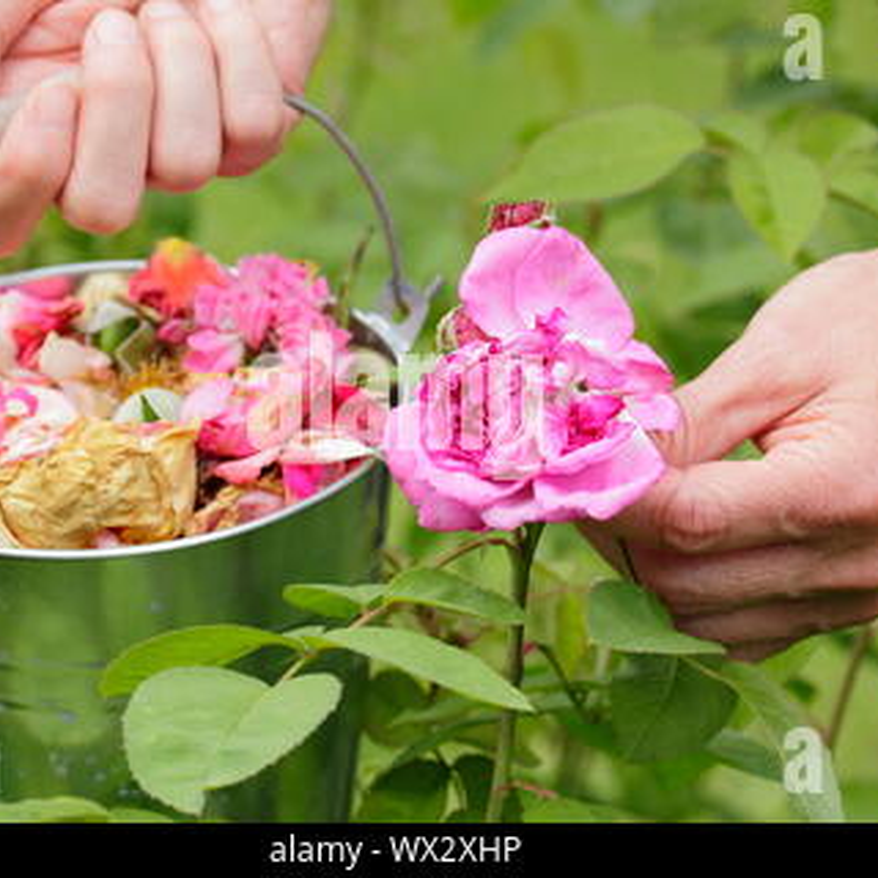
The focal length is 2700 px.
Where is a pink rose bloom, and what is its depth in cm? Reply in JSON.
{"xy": [533, 396], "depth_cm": 68.9}
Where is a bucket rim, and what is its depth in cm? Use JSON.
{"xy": [53, 552], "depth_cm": 76.3}
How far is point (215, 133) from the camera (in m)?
0.83
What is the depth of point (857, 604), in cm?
80.2
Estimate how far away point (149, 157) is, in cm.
83.5
